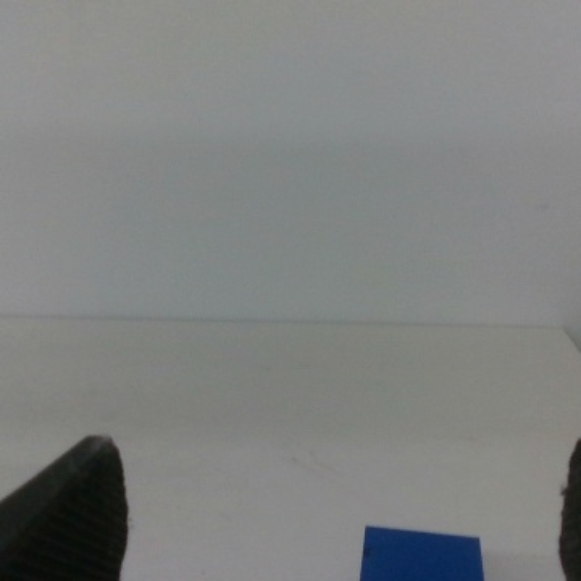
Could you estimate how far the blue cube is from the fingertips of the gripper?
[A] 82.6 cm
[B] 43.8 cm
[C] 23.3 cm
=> C
